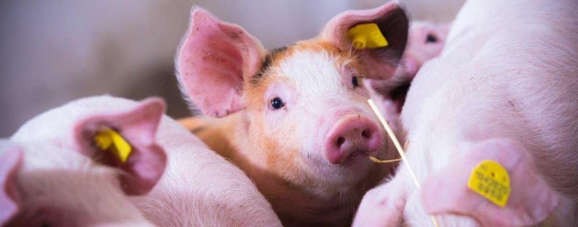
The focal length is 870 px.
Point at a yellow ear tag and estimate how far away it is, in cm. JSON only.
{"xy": [490, 182], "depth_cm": 72.1}
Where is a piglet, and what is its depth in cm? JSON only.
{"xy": [408, 69], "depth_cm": 117.7}
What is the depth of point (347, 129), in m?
0.87
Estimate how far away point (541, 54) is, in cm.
88.4
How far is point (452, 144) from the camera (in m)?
0.77
